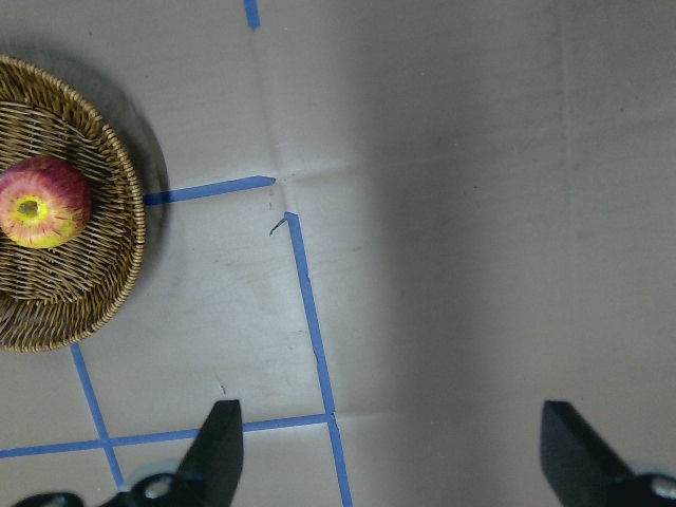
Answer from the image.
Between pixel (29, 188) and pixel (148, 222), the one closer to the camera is pixel (29, 188).
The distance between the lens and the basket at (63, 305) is 18 inches.
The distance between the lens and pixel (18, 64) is 15 inches.
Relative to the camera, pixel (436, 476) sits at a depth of 19 inches.
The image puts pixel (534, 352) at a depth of 18 inches.
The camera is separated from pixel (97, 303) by 17 inches.
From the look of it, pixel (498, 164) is 16 inches from the camera.
